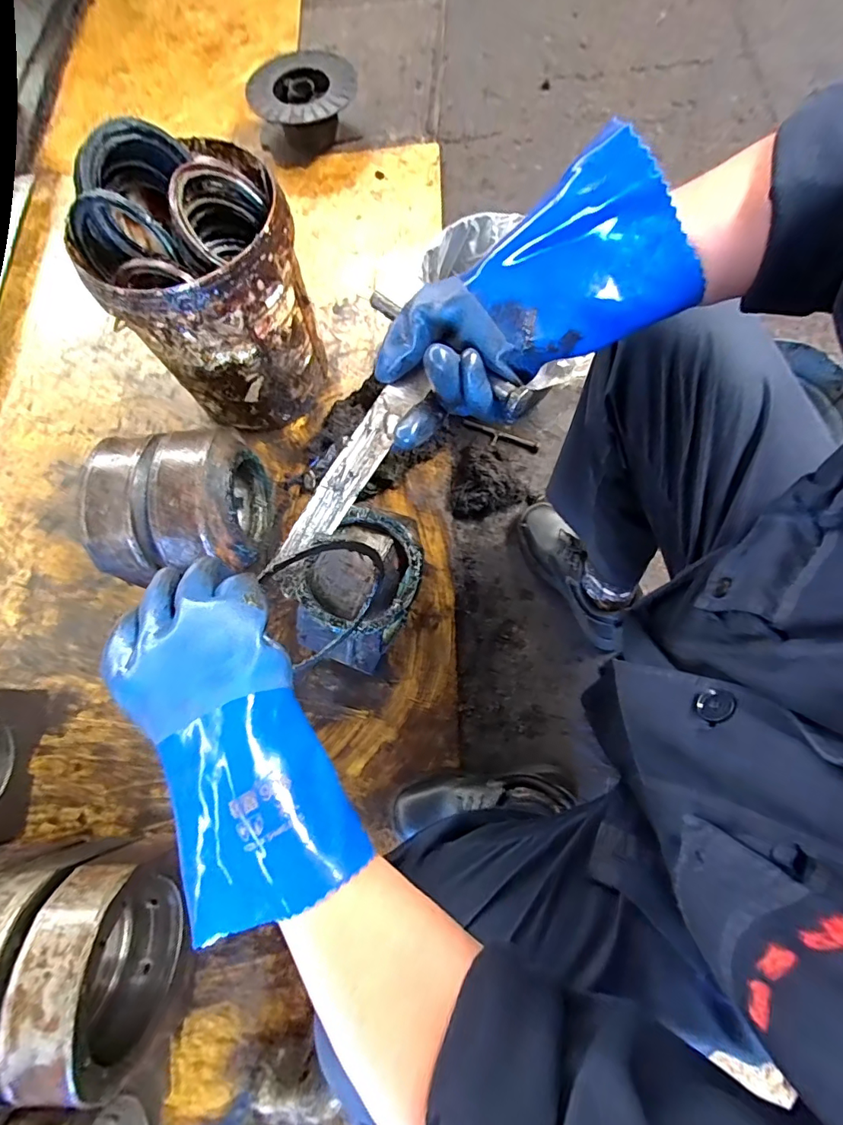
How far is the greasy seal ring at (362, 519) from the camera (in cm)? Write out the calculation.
Opposite edges: (392, 514), (343, 625)
Physical size ~ 14.5 cm
Size in pixels = sqrt((392 - 343)**2 + (625 - 514)**2) = 121 px
Focal length ~ 470 px
Distance = focal length * physical size / size in pixels = 470 * 14.5 / 121 = 56.3 cm
